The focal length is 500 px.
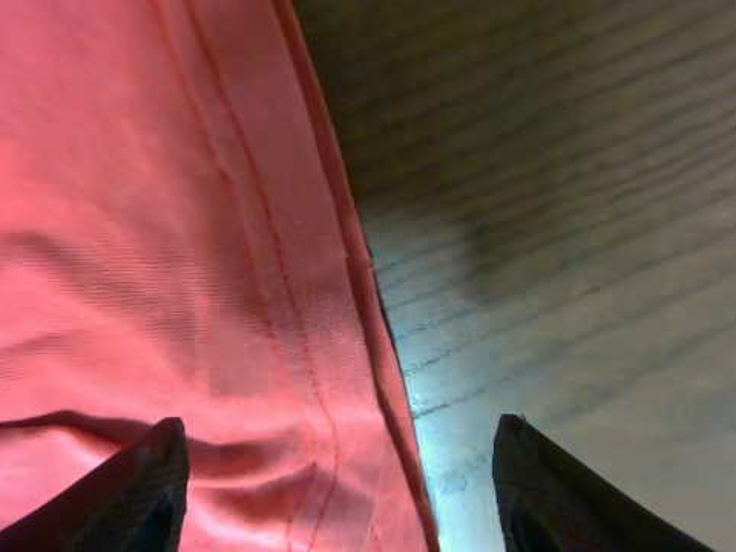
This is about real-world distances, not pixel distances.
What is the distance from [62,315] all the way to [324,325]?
0.212 ft

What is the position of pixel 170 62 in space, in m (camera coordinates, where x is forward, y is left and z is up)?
(0.100, 0.041, 0.044)

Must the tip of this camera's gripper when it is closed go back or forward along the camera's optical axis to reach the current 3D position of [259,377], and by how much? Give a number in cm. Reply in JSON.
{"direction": "forward", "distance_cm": 2.9}

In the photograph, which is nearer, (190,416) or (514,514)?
(514,514)

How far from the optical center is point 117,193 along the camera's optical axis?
0.109 meters

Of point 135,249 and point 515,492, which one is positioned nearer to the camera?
point 515,492

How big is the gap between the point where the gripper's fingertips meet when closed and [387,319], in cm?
3.7

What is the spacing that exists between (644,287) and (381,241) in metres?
0.063

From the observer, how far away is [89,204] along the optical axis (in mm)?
109

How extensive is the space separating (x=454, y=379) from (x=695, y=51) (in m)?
0.088

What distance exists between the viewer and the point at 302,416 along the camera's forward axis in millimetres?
127

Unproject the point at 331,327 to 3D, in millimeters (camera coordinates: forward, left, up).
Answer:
(120, 9, -12)

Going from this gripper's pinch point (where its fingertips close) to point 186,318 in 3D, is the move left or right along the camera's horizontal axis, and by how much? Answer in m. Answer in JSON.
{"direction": "left", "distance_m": 0.038}

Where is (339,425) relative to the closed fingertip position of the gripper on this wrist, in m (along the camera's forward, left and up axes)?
(0.034, 0.001, -0.004)

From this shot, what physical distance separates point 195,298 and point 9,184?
1.91 inches

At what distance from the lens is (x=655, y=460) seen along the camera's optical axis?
5.41 inches

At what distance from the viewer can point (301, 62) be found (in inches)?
3.97

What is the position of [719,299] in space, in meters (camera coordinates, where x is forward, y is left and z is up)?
(0.122, -0.083, -0.006)

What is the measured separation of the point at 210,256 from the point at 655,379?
114mm

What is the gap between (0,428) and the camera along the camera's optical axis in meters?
0.127

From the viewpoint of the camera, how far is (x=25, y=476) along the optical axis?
132 mm

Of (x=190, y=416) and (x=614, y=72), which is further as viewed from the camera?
(x=190, y=416)

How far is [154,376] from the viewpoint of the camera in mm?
123

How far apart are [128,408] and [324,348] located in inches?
2.18

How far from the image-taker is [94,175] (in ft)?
0.351
